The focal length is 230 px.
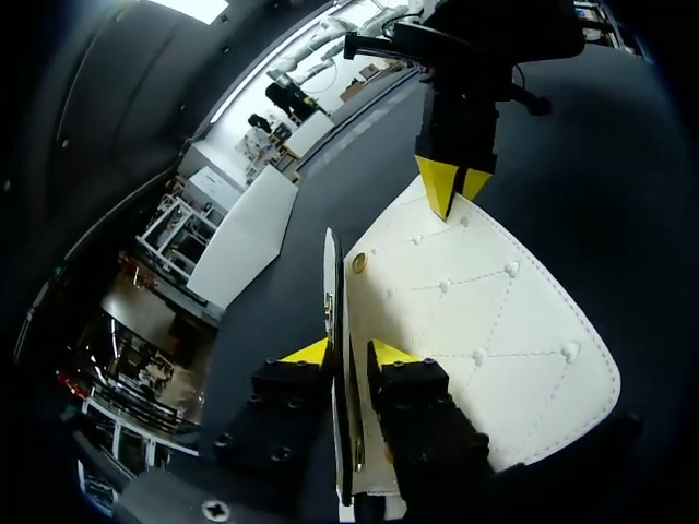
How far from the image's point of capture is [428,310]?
0.12 m

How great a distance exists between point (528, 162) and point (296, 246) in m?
0.43

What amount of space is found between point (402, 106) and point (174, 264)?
3.12 metres

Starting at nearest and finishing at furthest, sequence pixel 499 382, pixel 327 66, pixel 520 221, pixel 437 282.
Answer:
pixel 499 382
pixel 437 282
pixel 520 221
pixel 327 66

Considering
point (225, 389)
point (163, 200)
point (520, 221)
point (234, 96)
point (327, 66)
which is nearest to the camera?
point (520, 221)

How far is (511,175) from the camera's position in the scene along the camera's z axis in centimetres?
18.2

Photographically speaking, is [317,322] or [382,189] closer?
[317,322]

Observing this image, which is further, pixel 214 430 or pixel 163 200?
pixel 163 200

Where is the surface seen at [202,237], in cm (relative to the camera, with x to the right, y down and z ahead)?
(-263.0, -41.4, 354.7)

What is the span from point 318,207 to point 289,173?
199.32 inches

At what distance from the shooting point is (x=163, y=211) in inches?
121.38

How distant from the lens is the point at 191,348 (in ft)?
11.13

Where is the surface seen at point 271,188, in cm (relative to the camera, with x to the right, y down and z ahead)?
(-23.9, -22.2, 66.1)

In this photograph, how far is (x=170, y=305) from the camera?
8.123 feet

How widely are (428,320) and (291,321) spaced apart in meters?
0.24

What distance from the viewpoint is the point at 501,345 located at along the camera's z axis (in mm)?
80

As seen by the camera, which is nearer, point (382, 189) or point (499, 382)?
point (499, 382)

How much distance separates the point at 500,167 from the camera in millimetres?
198

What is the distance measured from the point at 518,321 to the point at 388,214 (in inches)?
5.56

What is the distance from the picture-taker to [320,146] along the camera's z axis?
1.14 meters

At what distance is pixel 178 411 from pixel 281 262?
168.04 inches

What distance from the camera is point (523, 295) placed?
8.2cm

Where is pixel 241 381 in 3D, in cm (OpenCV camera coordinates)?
(-18.2, 20.6, 32.4)
